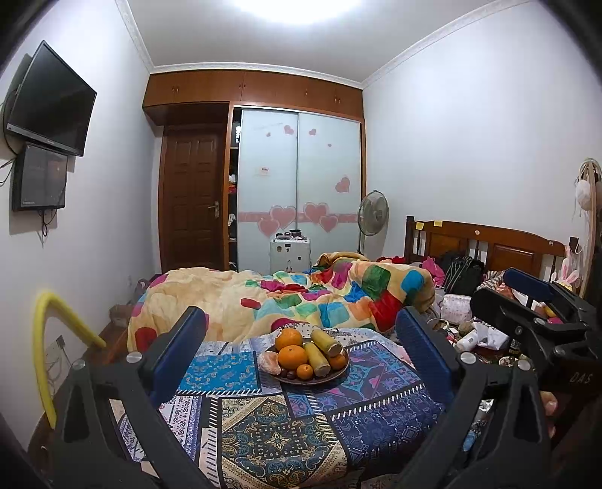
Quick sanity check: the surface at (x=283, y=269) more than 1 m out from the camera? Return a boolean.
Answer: True
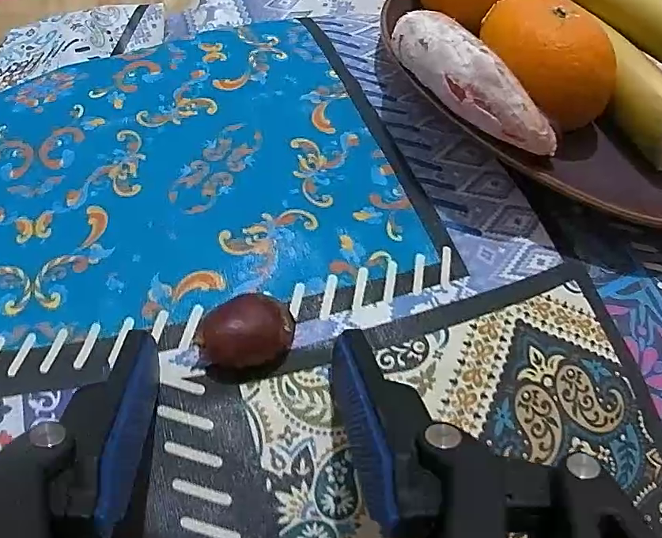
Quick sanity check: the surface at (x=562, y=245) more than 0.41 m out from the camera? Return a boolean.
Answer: False
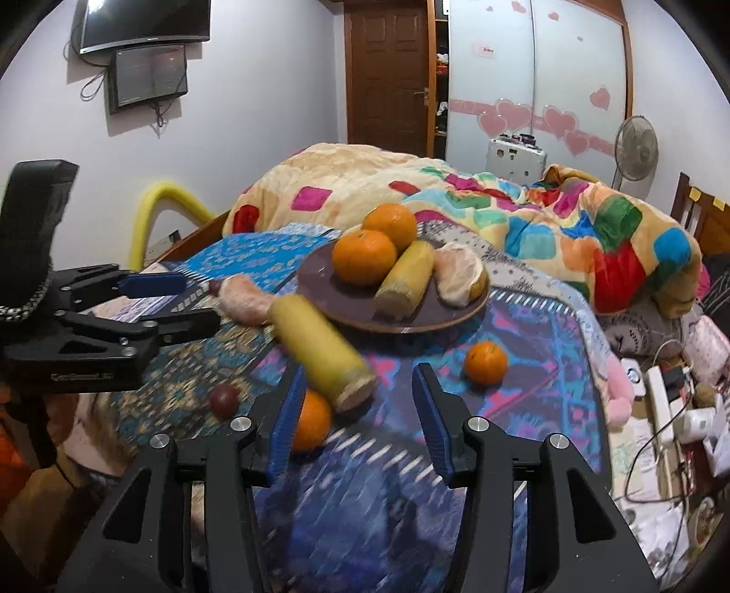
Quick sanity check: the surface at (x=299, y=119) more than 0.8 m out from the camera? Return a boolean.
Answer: True
